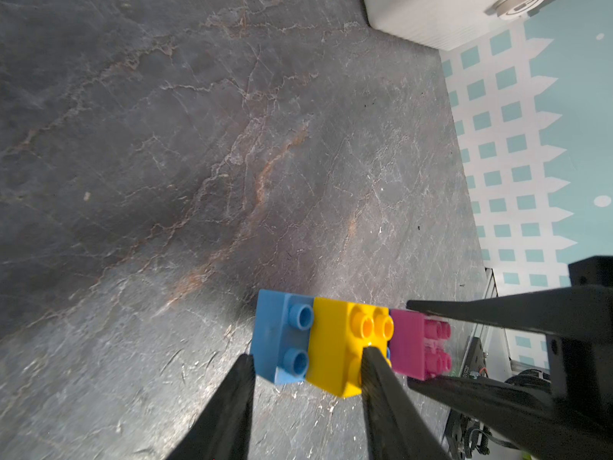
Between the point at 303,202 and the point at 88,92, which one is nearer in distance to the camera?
the point at 88,92

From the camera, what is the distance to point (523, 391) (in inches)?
5.56

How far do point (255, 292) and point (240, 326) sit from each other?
0.022m

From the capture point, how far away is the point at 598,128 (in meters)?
0.439

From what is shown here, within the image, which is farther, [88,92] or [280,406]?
[280,406]

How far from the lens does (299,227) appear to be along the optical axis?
21.5cm

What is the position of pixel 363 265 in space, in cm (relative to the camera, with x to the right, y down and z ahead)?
(6.0, 3.5, 27.6)

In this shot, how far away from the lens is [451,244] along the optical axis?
0.470 meters

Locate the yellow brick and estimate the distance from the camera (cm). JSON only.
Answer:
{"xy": [334, 342], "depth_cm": 10.0}

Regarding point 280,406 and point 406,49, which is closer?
point 280,406

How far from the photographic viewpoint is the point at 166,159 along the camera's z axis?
0.147 m

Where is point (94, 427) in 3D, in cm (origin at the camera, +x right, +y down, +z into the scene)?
(-9.8, 8.5, 12.0)

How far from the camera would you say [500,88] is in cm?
49.8

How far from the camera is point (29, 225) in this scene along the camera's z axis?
10.8cm

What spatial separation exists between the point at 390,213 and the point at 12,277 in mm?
315

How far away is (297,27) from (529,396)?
294 mm

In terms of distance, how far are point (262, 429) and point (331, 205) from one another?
17.2 cm

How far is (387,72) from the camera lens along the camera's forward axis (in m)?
0.344
